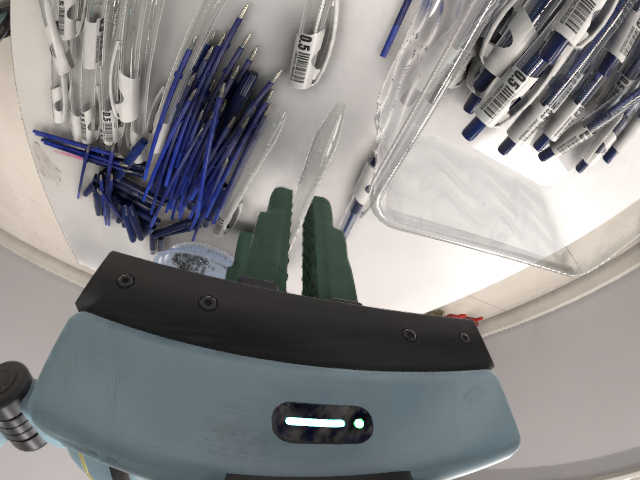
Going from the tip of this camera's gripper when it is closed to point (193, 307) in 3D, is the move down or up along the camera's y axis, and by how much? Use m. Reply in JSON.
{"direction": "down", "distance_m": 0.032}

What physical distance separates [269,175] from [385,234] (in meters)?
0.10

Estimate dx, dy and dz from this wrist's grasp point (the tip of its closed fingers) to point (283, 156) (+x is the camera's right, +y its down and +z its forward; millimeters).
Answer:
(-10, -32, 10)

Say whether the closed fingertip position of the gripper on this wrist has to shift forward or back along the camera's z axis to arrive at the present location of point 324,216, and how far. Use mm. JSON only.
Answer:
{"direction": "back", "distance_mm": 21}

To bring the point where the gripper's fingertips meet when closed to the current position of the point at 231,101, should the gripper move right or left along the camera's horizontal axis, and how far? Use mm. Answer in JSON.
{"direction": "left", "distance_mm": 33}

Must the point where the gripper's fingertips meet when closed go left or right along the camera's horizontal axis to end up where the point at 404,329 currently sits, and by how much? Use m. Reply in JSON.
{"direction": "right", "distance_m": 0.034}

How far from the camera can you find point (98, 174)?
6.23 inches

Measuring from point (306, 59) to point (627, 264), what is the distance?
5.149 ft

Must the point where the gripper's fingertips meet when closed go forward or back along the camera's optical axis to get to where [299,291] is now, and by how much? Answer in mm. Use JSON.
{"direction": "forward", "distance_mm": 172}

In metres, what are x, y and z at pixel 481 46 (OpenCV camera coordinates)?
(0.063, -0.076, 0.077)

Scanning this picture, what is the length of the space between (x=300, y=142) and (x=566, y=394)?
5.095 feet

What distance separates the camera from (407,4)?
81 mm

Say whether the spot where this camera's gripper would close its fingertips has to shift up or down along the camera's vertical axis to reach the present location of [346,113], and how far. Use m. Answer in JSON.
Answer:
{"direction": "up", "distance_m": 0.048}

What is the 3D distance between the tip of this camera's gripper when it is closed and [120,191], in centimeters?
14.7

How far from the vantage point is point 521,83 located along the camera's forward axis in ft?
0.24

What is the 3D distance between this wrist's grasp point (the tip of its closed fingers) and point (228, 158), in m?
0.05

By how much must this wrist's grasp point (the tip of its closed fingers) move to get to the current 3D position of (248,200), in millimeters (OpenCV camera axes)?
(-40, -11, 45)

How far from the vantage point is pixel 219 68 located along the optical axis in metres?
0.11

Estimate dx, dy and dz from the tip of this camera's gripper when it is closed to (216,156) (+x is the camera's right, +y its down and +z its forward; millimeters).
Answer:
(-49, -32, 0)

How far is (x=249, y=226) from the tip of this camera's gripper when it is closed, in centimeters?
8.5
